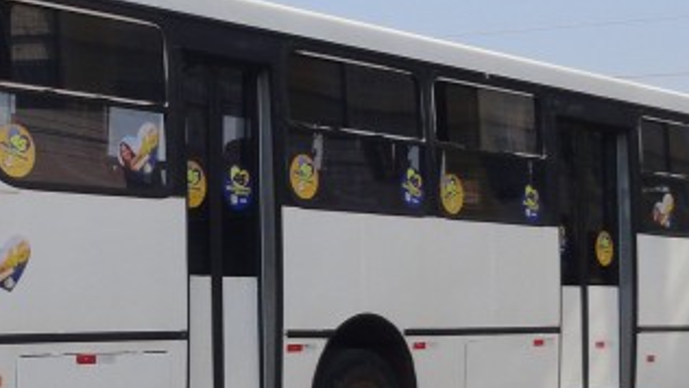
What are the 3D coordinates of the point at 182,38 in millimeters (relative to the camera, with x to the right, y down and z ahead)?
(-1027, -988, 9457)

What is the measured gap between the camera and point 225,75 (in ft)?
32.6

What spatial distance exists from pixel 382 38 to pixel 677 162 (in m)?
4.67

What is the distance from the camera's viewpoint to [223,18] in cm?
981

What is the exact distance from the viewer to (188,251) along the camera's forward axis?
366 inches

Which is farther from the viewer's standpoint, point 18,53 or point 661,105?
point 661,105

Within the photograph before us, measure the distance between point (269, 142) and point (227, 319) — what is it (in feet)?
4.18

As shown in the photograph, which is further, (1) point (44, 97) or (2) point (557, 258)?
(2) point (557, 258)

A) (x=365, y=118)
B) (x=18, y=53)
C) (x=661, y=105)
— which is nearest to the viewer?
(x=18, y=53)

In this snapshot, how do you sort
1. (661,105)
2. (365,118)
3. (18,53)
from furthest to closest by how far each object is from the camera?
(661,105)
(365,118)
(18,53)

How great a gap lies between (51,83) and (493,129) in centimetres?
474

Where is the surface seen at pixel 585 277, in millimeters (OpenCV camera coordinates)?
(2092, 735, 13268)

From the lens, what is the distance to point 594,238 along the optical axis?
1350 cm

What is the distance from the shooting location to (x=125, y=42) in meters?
9.03

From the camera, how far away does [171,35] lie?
9.37 meters

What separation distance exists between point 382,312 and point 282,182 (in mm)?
1413

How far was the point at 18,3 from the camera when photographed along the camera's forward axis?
840cm

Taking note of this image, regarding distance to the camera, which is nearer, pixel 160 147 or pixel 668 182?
pixel 160 147

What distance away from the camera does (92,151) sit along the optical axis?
28.6 ft

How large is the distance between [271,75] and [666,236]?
18.3ft

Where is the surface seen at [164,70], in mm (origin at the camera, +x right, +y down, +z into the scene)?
(-1120, -770, 9299)

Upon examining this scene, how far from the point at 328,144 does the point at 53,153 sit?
2.58 meters

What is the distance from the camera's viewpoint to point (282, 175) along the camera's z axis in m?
10.0
